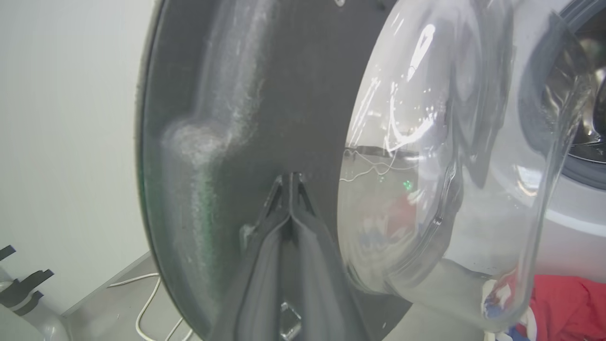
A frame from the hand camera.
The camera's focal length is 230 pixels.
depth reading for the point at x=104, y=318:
559 millimetres
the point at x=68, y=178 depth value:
471 millimetres
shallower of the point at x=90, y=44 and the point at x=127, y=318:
The point at x=90, y=44
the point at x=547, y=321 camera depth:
366 millimetres
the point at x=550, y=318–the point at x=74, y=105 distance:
999 millimetres
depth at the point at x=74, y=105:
472 millimetres
